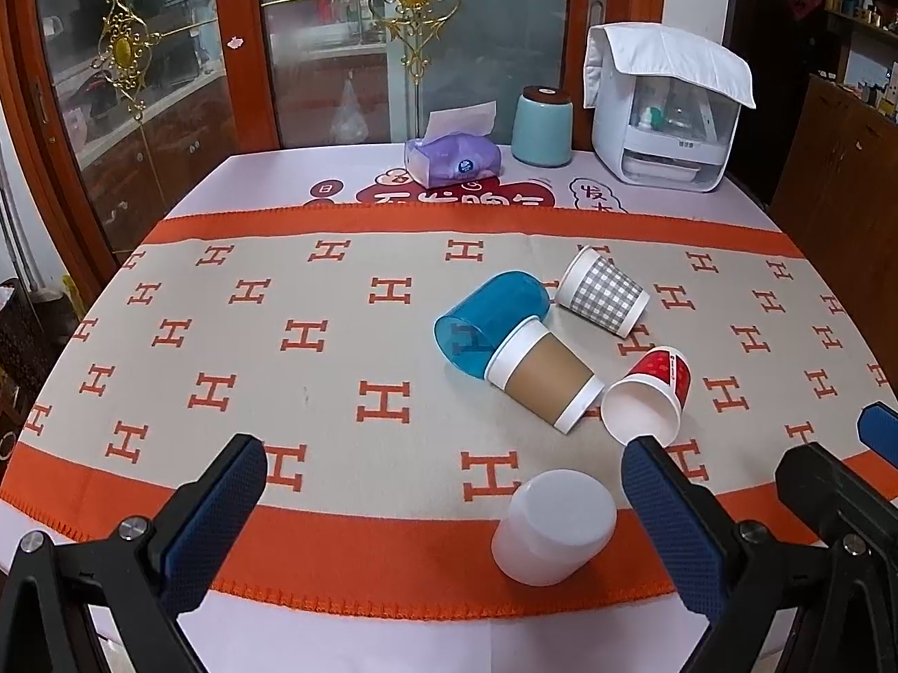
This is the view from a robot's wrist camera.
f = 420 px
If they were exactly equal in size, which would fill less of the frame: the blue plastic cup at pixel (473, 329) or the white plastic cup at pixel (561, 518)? The blue plastic cup.
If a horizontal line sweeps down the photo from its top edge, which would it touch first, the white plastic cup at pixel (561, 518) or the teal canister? The teal canister.
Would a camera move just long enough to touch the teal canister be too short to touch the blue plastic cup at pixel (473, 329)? No.
